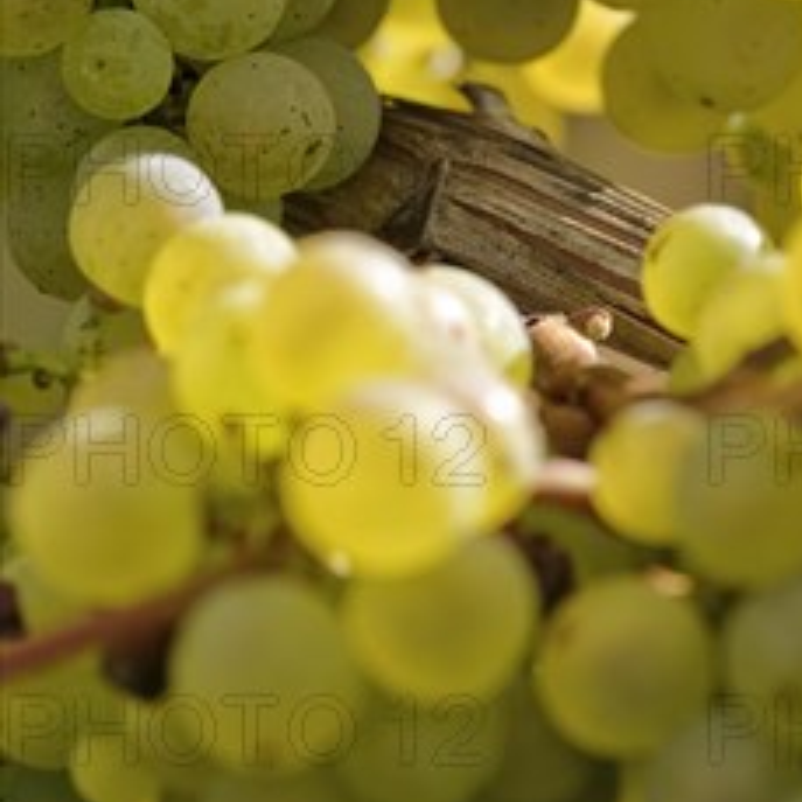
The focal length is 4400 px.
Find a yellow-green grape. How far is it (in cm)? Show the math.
Location: (386, 478)
Opposite edges: (285, 520), (485, 436)
Size in pixels = sqrt((485 - 285)**2 + (520 - 436)**2) = 217 px
Physical size ~ 1.5 cm
Distance from the camera = focal length * physical size / size in pixels = 4400 * 1.5 / 217 = 30.4 cm
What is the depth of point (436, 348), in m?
0.31
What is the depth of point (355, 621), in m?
0.30
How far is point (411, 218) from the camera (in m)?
0.41
